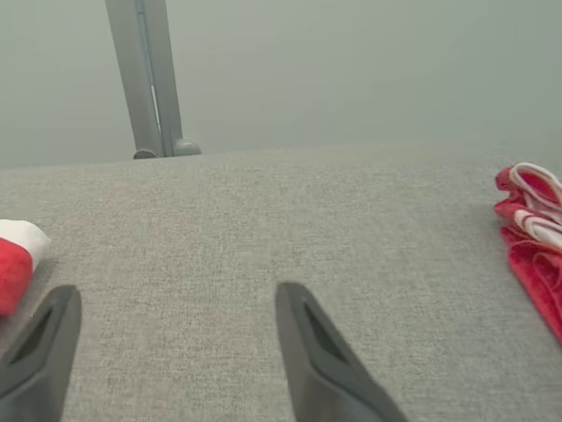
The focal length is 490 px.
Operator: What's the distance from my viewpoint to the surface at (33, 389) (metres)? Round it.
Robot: 0.07
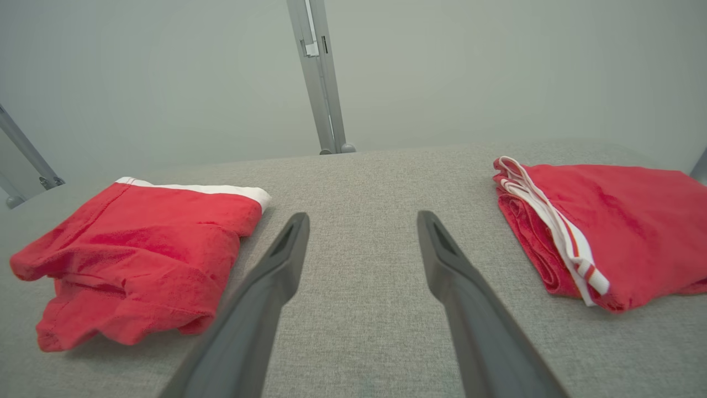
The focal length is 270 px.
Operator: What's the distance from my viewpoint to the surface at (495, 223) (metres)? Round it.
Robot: 0.24
